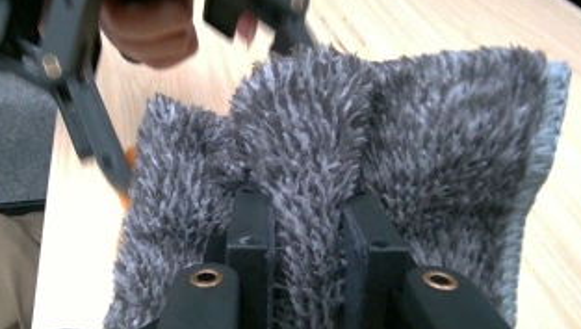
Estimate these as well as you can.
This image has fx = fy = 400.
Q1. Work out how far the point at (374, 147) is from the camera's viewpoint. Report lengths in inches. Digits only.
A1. 3.8

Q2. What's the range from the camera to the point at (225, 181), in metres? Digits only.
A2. 0.095

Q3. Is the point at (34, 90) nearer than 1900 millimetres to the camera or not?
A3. yes

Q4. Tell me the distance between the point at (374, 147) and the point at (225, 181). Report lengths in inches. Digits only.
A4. 1.4

